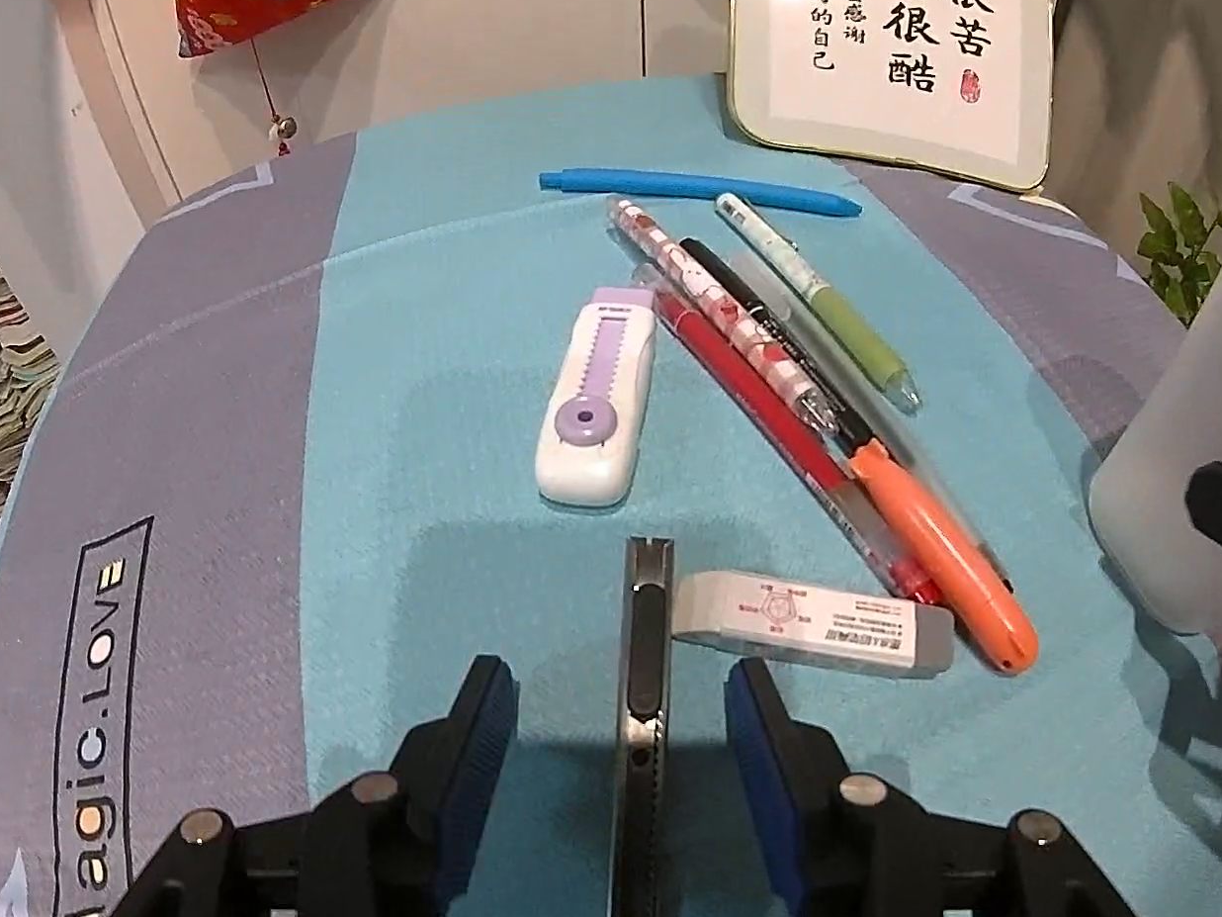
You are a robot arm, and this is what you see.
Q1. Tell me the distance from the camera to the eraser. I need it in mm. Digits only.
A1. 126

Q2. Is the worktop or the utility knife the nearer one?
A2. utility knife

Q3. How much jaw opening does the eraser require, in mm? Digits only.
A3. 17

